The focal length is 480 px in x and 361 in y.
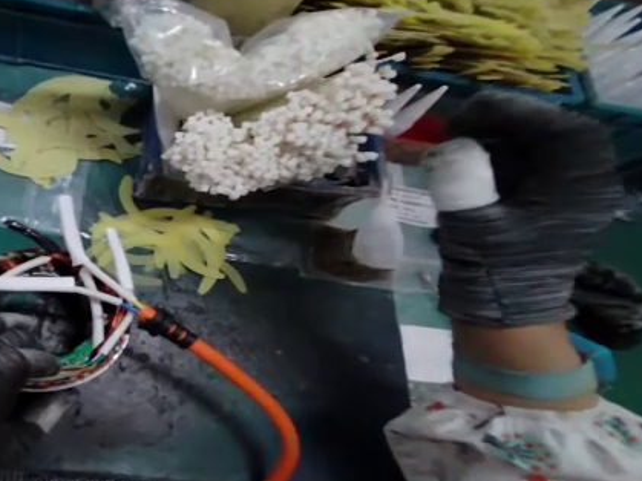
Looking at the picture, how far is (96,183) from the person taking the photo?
386 millimetres

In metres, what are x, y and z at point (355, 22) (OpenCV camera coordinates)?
(0.016, -0.177, 0.349)

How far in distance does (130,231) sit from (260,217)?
0.400 feet

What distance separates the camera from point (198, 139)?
30.6 cm

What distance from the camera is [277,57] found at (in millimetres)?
317

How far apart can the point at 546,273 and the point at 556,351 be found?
56mm

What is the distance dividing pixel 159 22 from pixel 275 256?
259mm

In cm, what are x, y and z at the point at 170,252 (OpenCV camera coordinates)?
(-11.3, 1.2, 39.3)

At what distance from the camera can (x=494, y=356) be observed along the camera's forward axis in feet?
1.028

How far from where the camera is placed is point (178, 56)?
290mm

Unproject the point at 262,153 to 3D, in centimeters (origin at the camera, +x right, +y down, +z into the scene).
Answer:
(-3.4, -7.3, 32.7)

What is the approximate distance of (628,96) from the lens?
635mm

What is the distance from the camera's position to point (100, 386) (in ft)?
1.049

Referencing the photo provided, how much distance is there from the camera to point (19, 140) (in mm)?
359

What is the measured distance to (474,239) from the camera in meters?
0.290
